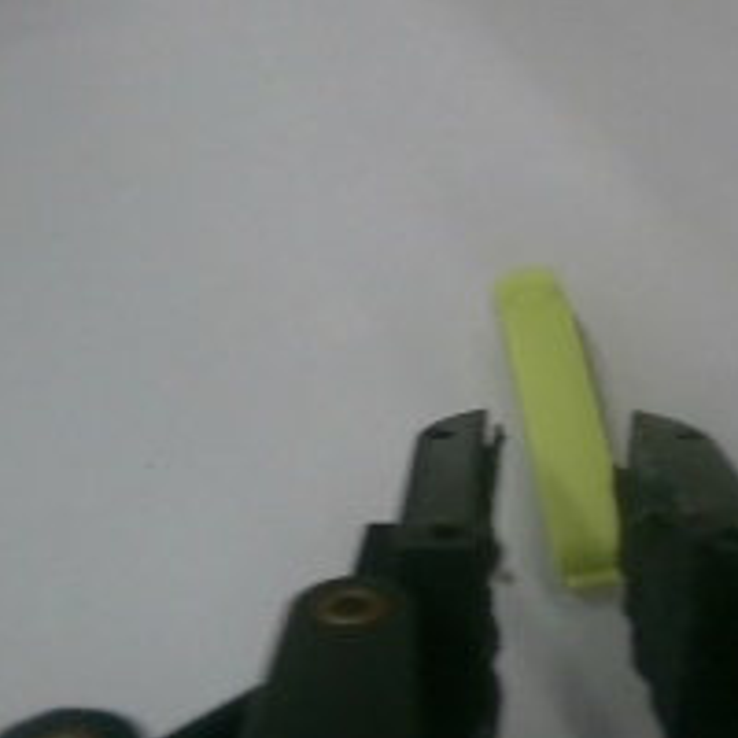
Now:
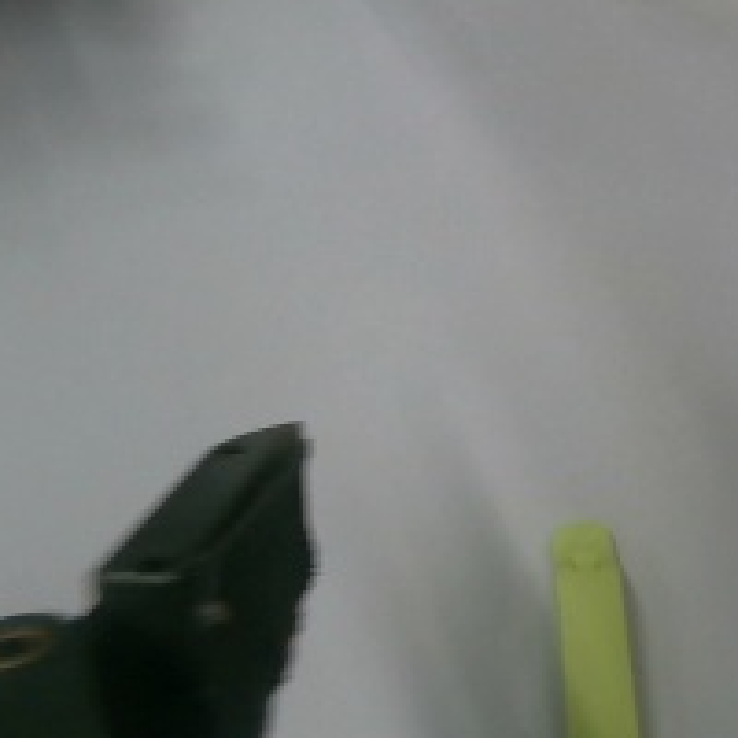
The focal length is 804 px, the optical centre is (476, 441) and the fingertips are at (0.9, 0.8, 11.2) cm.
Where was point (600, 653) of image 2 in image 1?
[556, 389]
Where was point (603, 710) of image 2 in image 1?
[562, 444]
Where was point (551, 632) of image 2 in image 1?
[508, 379]
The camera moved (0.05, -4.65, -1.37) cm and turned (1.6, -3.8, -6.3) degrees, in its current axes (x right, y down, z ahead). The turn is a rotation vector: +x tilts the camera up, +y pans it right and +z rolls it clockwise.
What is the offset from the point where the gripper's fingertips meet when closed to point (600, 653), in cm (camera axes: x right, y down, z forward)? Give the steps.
In image 1: (556, 389)
Lens distortion: small
Corrected for the turn = (556, 389) rotated by (-1.6, 3.8, 6.3) degrees = (614, 423)
Shift in y = 423 - 653 = -230 px
Pixels from centre = 423 - 441 = -18 px
Depth = (focal length × move down - pixels from centre × move ahead) / shift = (804 × (-4.65) - (-18) × (-1.37)) / (-230) = (-3738.6 - 24.66) / (-230) = -3763.26 / (-230) = 16.4 cm
Right of the camera = (x - centre x) × depth / focal length = (600 - 476) × 16.4 / 804 = 2.5 cm
Down from the camera = (y - centre y) × depth / focal length = (653 - 441) × 16.4 / 804 = 4.3 cm
From the fingertips = (right, down, depth) - fingertips = (2.5, 4.3, 16.4) - (0.9, 0.8, 11.2) = (1.6, 3.5, 5.2) cm
Would closing now pinch that exact spot? no
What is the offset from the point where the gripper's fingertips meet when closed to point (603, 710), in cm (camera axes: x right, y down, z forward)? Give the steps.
In image 1: (562, 444)
Lens distortion: small
Corrected for the turn = (562, 444) rotated by (-1.6, 3.8, 6.3) degrees = (614, 479)
Shift in y = 479 - 710 = -231 px
Pixels from centre = 479 - 441 = 38 px
Depth = (focal length × move down - pixels from centre × move ahead) / shift = (804 × (-4.65) - 38 × (-1.37)) / (-231) = (-3738.6 - (-52.06)) / (-231) = -3686.54 / (-231) = 16.0 cm
Right of the camera = (x - centre x) × depth / focal length = (603 - 476) × 16.0 / 804 = 2.5 cm
Down from the camera = (y - centre y) × depth / focal length = (710 - 441) × 16.0 / 804 = 5.4 cm
From the fingertips = (right, down, depth) - fingertips = (2.5, 5.4, 16.0) - (0.9, 0.8, 11.2) = (1.6, 4.6, 4.8) cm
Would closing now pinch that exact spot? no
